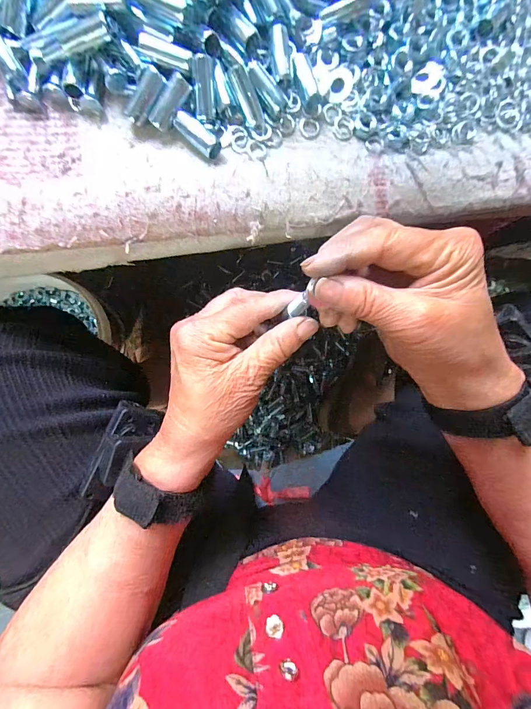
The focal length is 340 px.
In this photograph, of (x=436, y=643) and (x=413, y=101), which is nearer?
(x=436, y=643)

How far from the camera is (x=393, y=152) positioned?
0.244 metres

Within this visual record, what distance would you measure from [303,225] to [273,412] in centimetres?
44.1

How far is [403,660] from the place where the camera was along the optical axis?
184 millimetres

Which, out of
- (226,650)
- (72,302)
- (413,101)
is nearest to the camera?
(226,650)

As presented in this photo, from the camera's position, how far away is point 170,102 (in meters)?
0.218

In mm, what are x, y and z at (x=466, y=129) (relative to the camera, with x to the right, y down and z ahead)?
(150, -168, 250)

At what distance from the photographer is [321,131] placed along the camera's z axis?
0.245 meters

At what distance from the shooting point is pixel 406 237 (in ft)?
0.535

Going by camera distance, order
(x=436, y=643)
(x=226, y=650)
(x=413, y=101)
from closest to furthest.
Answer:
(x=436, y=643) → (x=226, y=650) → (x=413, y=101)

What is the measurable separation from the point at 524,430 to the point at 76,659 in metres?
0.291

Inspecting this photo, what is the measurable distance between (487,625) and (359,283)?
23.9 centimetres

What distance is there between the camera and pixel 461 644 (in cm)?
20.4

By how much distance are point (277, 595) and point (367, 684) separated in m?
0.074

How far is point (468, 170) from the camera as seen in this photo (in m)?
0.248

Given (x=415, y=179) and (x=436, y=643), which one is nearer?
(x=436, y=643)

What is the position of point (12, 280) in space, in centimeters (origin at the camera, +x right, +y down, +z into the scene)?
(-39.8, -11.6, 52.8)

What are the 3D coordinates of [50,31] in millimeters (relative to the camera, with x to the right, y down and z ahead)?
(-134, -201, 209)

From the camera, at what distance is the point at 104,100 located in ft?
0.738

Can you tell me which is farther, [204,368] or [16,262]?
[16,262]

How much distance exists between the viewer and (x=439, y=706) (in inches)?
6.33

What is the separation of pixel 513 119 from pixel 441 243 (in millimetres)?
185

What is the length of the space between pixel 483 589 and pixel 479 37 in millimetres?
468
